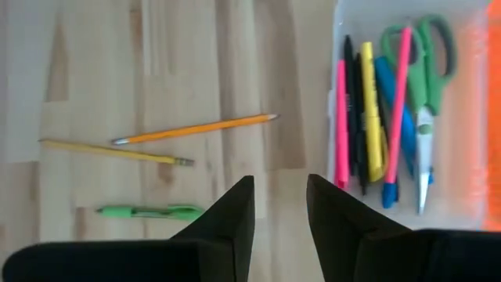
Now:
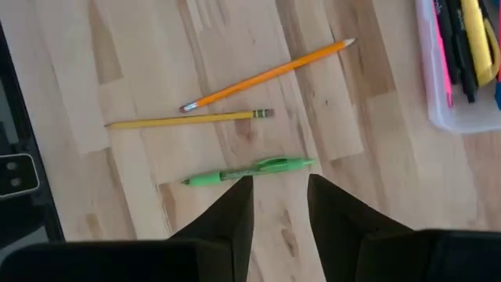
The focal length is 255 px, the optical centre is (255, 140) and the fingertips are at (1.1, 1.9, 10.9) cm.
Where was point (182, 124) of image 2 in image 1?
[110, 156]
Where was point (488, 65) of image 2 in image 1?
[379, 166]
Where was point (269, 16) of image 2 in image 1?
[211, 78]
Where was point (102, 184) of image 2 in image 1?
[20, 195]
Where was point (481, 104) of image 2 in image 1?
[370, 198]
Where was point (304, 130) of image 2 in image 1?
[218, 186]
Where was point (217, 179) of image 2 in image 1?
[127, 215]
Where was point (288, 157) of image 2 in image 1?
[198, 209]
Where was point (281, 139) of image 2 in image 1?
[196, 190]
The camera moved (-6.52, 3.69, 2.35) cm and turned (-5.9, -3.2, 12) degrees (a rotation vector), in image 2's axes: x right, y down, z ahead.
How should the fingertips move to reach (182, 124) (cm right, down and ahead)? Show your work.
Match in image 1: (110, 156)
Lens distortion: small
Without the rotation = (110, 156) rotated by (5.9, 3.2, -12) degrees = (133, 157)
Parallax in x = 133 - 182 = -49 px
Pixels from centre = 133 - 255 = -122 px
Depth = (focal length · move right - pixels from centre · move ahead) / parallax = (255 · (-6.52) - (-122) · 2.35) / (-49) = (-1662.6 - (-286.7)) / (-49) = -1375.9 / (-49) = 28.1 cm
Right of the camera = (x - centre x) · depth / focal length = (182 - 255) · 28.1 / 255 = -8.0 cm
Down from the camera = (y - centre y) · depth / focal length = (124 - 140) · 28.1 / 255 = -1.8 cm
From the fingertips = (right, down, depth) - fingertips = (-8.0, -1.8, 28.1) - (1.1, 1.9, 10.9) = (-9.1, -3.7, 17.2) cm
Between the fingers? no
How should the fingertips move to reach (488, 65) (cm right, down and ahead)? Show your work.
Match in image 1: (379, 166)
Lens distortion: small
Without the rotation = (379, 166) rotated by (5.9, 3.2, -12) degrees = (397, 112)
Parallax in x = 397 - 488 = -91 px
Pixels from centre = 397 - 255 = 142 px
Depth = (focal length · move right - pixels from centre · move ahead) / parallax = (255 · (-6.52) - 142 · 2.35) / (-91) = (-1662.6 - 333.7) / (-91) = -1996.3 / (-91) = 21.9 cm
Right of the camera ≈ 20.3 cm
Down from the camera ≈ -6.6 cm
From the fingertips = (right, down, depth) - fingertips = (20.3, -6.6, 21.9) - (1.1, 1.9, 10.9) = (19.2, -8.5, 11.0) cm
Between the fingers? no
